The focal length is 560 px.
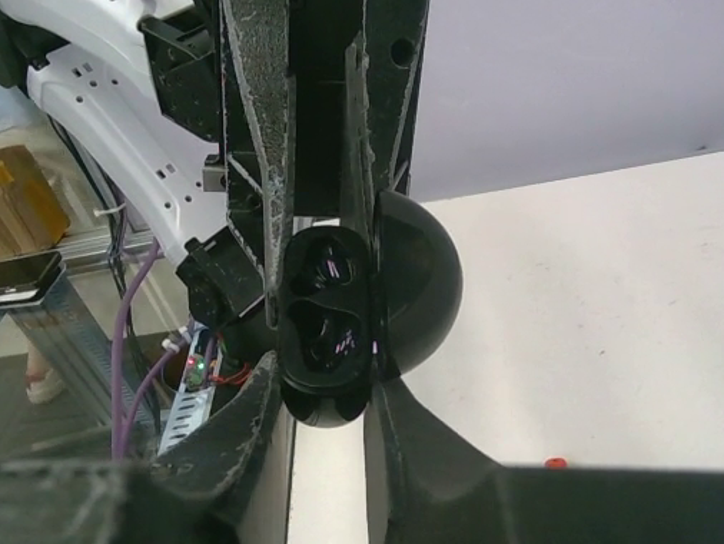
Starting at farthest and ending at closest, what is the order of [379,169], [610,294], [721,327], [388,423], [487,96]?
[487,96], [610,294], [721,327], [379,169], [388,423]

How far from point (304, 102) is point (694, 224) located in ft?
1.791

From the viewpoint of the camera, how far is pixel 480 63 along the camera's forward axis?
27.74 inches

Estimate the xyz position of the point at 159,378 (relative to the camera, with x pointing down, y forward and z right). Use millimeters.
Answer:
(112, 571, -214)

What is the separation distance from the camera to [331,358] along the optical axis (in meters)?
0.123

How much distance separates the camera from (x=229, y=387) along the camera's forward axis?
535mm

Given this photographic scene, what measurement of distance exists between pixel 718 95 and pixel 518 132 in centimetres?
24.8

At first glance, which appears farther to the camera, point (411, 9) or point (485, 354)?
point (485, 354)

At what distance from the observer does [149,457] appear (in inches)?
19.56

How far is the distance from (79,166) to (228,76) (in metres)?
0.665

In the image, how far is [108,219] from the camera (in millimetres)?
806

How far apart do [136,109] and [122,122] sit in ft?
0.064

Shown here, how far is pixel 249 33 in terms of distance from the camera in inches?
6.33

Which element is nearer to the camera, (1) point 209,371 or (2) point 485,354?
(2) point 485,354

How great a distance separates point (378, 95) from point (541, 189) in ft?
1.913

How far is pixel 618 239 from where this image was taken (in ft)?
1.967

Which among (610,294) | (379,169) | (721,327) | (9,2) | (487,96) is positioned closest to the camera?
(379,169)

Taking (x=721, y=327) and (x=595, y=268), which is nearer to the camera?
(x=721, y=327)

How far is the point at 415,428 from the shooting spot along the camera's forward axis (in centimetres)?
9.2

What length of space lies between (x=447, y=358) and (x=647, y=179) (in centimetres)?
35.7

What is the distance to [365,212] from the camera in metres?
0.147

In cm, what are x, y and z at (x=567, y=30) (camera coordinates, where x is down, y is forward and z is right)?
(-28.5, 68.2, 24.2)

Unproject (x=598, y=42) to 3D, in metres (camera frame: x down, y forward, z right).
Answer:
(-0.274, 0.691, 0.283)
